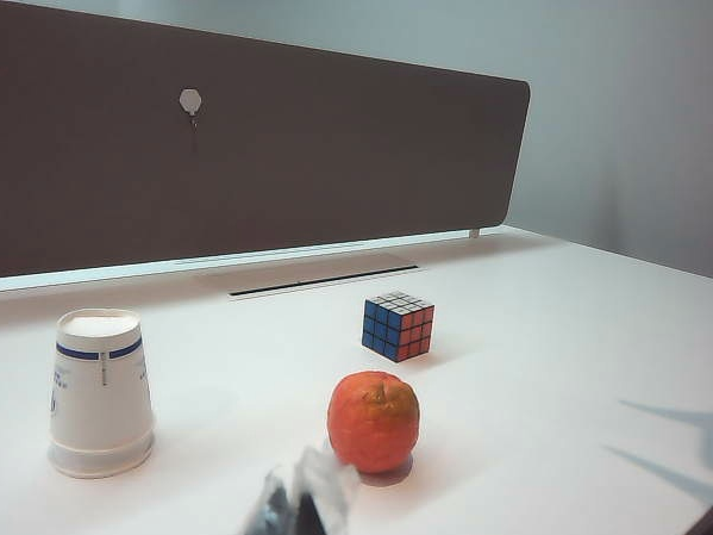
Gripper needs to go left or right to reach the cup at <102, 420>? Left
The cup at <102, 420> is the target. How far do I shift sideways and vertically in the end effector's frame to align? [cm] Left: 16cm and down: 18cm
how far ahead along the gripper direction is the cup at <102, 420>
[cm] 22cm
